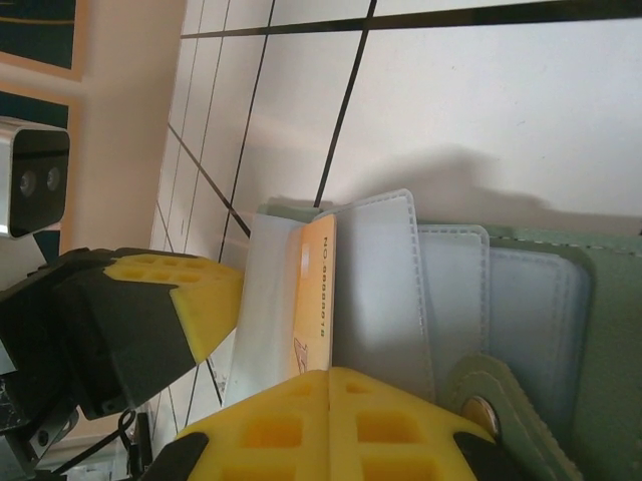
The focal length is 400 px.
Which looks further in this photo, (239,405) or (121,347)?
(121,347)

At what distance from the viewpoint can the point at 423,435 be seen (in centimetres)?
6.4

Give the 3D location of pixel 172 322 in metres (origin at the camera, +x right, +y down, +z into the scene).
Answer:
(-0.061, 0.032, 0.162)

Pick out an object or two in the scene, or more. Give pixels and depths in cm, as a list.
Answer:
- credit card [316, 291]: 11.7 cm
- opened sage-green card holder [612, 331]: 6.2 cm

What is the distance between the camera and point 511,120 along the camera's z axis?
3.17 inches

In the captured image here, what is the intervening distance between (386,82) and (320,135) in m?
0.039

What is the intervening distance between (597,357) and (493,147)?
0.045 m

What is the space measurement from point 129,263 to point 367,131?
12.7cm

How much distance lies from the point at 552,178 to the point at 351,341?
6.6cm

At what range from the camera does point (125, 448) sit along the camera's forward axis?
432 millimetres

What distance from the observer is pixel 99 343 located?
16.0cm

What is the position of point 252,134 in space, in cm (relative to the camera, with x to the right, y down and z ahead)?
(-3.7, -6.0, 21.7)

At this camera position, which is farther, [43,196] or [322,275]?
[43,196]

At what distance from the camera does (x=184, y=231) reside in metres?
0.356

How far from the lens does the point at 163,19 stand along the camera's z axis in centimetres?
47.5

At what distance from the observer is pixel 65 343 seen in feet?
0.529

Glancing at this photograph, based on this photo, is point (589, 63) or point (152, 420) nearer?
point (589, 63)

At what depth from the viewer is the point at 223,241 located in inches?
9.79
